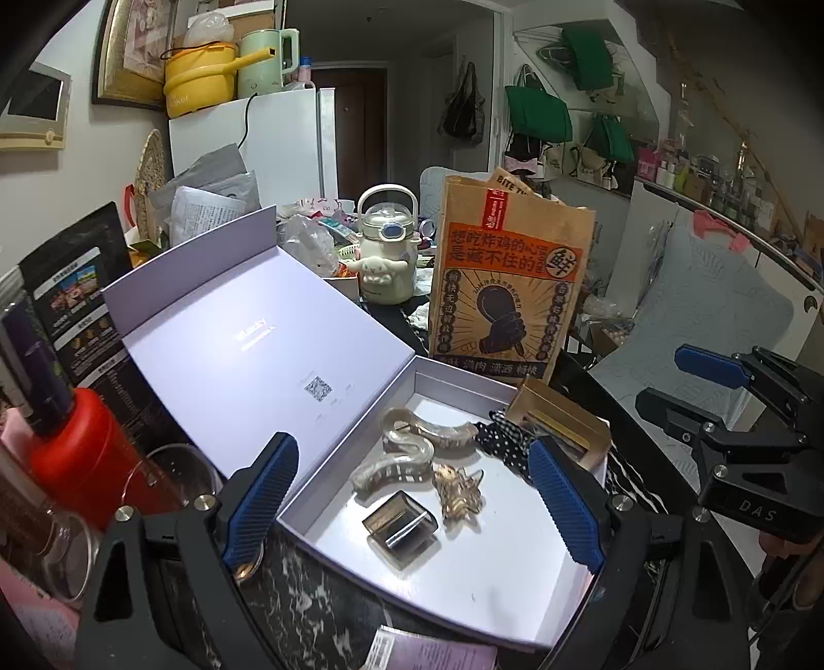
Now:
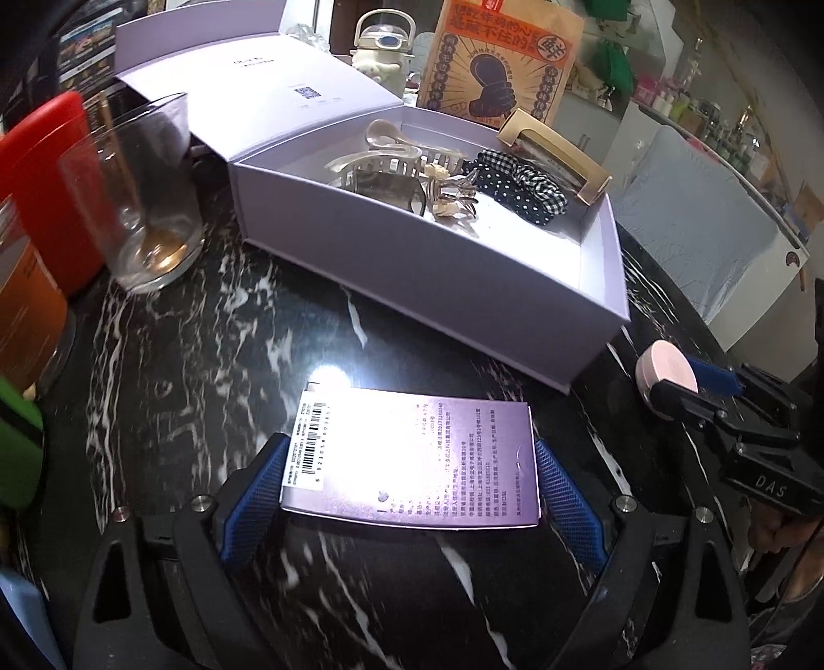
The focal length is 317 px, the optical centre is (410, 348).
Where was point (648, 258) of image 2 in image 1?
[654, 458]
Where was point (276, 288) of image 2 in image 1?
[330, 597]
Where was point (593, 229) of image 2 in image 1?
hidden
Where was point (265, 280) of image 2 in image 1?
[321, 588]
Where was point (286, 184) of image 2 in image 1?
[325, 557]
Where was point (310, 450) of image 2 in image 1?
out of view
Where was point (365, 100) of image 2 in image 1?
[376, 375]
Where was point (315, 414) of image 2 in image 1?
out of view
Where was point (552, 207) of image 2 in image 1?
hidden
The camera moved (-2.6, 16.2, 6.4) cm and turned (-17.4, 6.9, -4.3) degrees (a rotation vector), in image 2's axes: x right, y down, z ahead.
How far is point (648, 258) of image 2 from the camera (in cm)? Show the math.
Match in image 1: (654, 458)
Lens distortion: too large to triangulate
Estimated depth ≈ 28.1 cm
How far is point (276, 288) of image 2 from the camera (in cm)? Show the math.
Match in image 1: (330, 597)
Lens distortion: too large to triangulate
Estimated depth ≈ 16.5 cm
